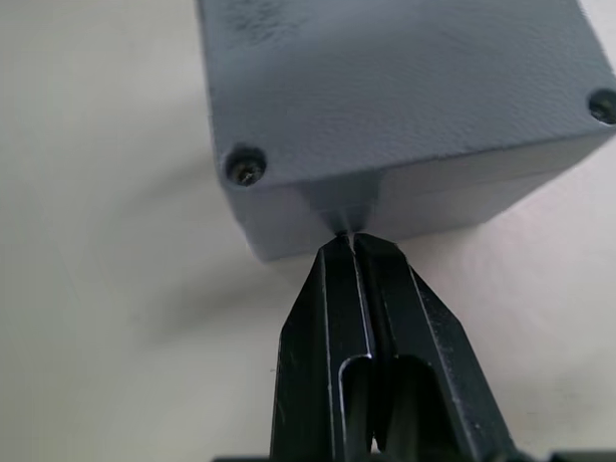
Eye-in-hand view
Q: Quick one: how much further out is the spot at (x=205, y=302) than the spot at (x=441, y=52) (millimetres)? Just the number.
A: 43
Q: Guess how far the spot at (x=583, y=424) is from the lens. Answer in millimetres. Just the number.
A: 104
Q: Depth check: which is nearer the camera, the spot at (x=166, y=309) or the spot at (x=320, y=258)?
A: spot at (x=320, y=258)
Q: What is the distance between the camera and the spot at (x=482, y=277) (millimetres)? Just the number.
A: 115
